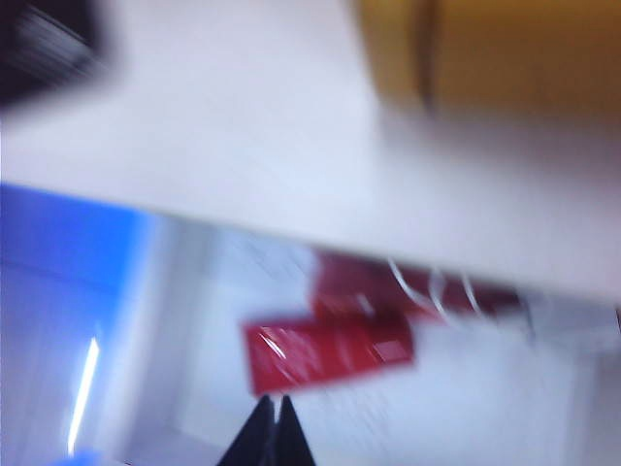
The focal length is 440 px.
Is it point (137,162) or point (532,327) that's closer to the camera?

Point (137,162).

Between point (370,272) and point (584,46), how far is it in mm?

222 millimetres.

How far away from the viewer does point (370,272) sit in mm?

305 millimetres.

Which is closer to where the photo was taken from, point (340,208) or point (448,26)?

Point (448,26).

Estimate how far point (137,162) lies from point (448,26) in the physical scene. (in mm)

131 millimetres.

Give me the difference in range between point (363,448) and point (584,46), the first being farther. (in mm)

215 millimetres.

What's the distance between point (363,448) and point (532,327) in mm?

141 millimetres.

